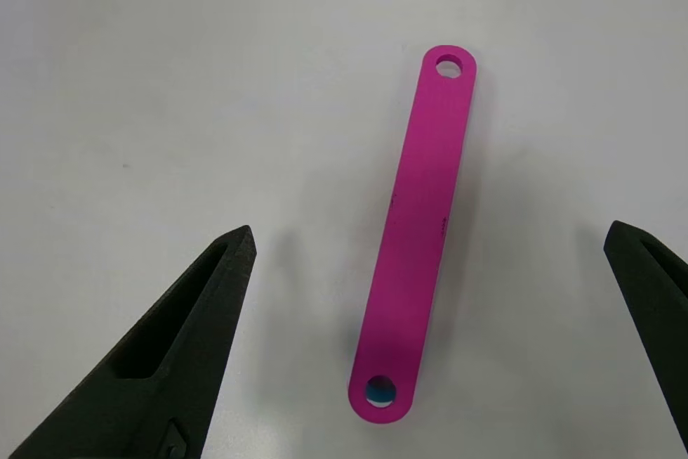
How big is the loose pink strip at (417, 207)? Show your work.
Physical span ≈ 13.1 cm
Edge pixels: (374, 422), (451, 45)
Span in the image = √((451 − 374)² + (422 − 45)²) = 385 px
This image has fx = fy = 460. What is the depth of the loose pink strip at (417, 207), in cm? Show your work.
Distance = focal length × physical span ÷ span in the image = 460 × 13.1 ÷ 385 = 15.7 cm
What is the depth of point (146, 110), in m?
0.167
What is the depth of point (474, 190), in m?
0.168
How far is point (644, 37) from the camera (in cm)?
19.4
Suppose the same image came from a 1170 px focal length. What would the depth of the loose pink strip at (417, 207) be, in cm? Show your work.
Distance = focal length × physical span ÷ span in the image = 1170 × 13.1 ÷ 385 = 39.8 cm
